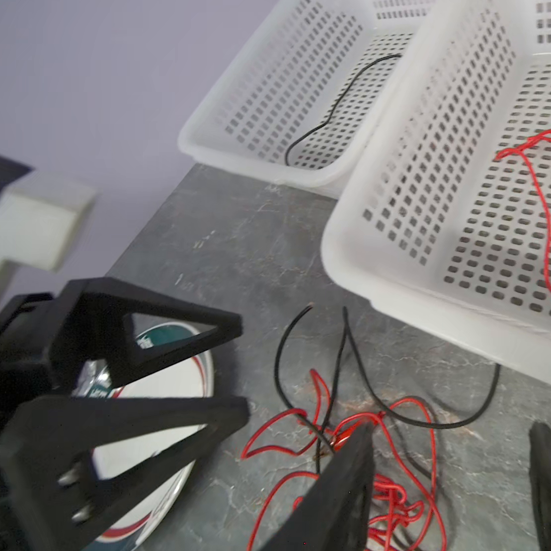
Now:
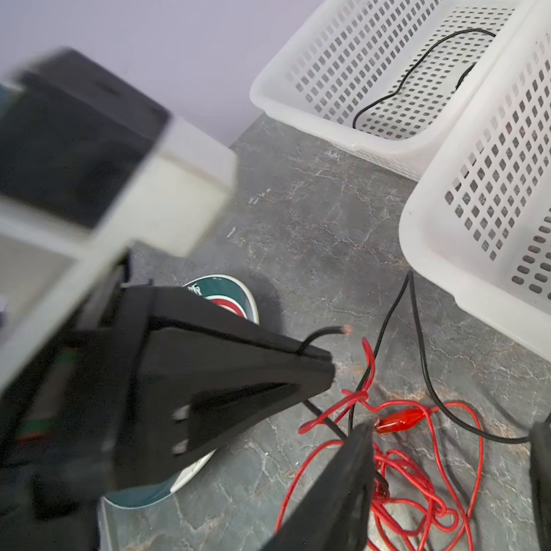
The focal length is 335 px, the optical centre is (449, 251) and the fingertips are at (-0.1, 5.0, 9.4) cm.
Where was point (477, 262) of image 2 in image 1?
[406, 269]
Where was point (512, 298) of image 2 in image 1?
[442, 297]
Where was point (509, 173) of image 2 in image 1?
[426, 185]
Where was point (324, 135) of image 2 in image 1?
[251, 174]
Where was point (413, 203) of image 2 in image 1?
[332, 225]
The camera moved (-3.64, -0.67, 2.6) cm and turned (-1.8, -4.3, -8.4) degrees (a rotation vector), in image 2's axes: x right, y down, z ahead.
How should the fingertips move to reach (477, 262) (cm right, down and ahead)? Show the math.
In image 1: (406, 269)
Lens distortion: small
Without the rotation = (406, 269) rotated by (1.8, 4.3, 8.4) degrees = (430, 254)
Parallax in x = 430 - 477 = -47 px
Pixels from centre = 430 - 449 = -19 px
Depth = (focal length * move right - pixels from centre * move ahead) / parallax = (335 * (-3.64) - (-19) * 2.6) / (-47) = (-1219.4 - (-49.4)) / (-47) = -1170 / (-47) = 24.9 cm
Right of the camera = (x - centre x) * depth / focal length = (477 - 449) * 24.9 / 335 = 2.1 cm
Down from the camera = (y - centre y) * depth / focal length = (262 - 251) * 24.9 / 335 = 0.8 cm
Offset = (right, down, depth) - fingertips = (2.1, 0.8, 24.9) - (-0.1, 5.0, 9.4) = (2.2, -4.2, 15.5) cm
Is that point where the fingertips would close? no
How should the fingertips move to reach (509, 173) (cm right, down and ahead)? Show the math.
In image 1: (426, 185)
Lens distortion: small
Without the rotation = (426, 185) rotated by (1.8, 4.3, 8.4) degrees = (462, 173)
Parallax in x = 462 - 509 = -47 px
Pixels from centre = 462 - 449 = 13 px
Depth = (focal length * move right - pixels from centre * move ahead) / parallax = (335 * (-3.64) - 13 * 2.6) / (-47) = (-1219.4 - 33.8) / (-47) = -1253.2 / (-47) = 26.7 cm
Right of the camera ≈ 4.7 cm
Down from the camera ≈ -5.7 cm
Offset = (right, down, depth) - fingertips = (4.7, -5.7, 26.7) - (-0.1, 5.0, 9.4) = (4.8, -10.7, 17.3) cm
Is that point where the fingertips would close? no
